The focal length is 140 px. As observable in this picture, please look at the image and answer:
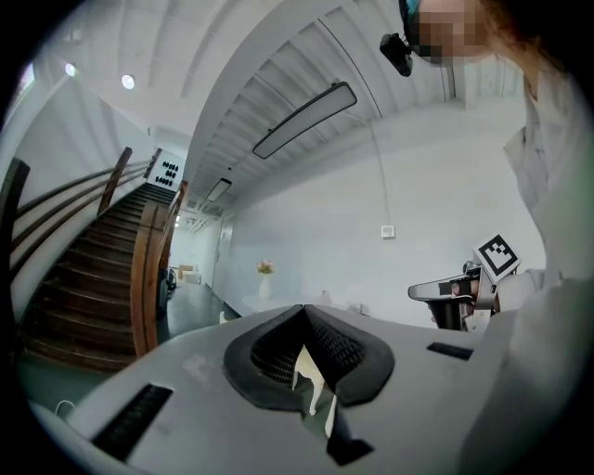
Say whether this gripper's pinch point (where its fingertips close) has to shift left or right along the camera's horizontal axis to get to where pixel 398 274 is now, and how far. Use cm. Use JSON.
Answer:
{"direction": "right", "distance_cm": 66.0}

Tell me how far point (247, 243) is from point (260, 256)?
530 mm

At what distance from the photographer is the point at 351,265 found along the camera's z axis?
1062 mm

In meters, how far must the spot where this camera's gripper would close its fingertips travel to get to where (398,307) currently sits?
1.004

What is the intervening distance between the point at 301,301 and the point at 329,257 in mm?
453

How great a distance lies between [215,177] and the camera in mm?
2498

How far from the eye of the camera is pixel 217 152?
1813 millimetres

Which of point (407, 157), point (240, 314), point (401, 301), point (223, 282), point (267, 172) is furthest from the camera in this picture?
point (223, 282)

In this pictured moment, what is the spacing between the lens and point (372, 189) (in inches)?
41.88

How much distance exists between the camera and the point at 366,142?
3.852 feet

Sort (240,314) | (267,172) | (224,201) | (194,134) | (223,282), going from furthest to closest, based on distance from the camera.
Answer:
(224,201), (223,282), (267,172), (240,314), (194,134)

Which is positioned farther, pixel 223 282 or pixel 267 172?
pixel 223 282

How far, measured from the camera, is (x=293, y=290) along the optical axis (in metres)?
1.405

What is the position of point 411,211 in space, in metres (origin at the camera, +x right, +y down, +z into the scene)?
(0.794, -0.178, 0.829)

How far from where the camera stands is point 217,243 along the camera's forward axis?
361.6 cm

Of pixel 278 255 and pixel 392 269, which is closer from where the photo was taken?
pixel 392 269

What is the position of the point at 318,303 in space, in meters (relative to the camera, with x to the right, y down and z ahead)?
(0.159, 0.551, 1.067)

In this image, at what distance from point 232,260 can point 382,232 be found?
264.1 cm

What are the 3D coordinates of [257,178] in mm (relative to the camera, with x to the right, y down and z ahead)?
(-797, -1104, 2510)

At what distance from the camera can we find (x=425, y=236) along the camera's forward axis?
2.426ft

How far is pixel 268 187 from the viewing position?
2.248 m

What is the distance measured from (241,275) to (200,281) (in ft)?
11.608

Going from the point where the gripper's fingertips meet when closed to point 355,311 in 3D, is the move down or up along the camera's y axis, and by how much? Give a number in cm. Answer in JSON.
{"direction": "down", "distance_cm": 43.8}

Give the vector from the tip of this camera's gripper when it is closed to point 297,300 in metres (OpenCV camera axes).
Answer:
(-0.023, 0.488, 1.012)

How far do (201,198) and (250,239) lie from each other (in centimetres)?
226.1

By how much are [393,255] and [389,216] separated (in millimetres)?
291
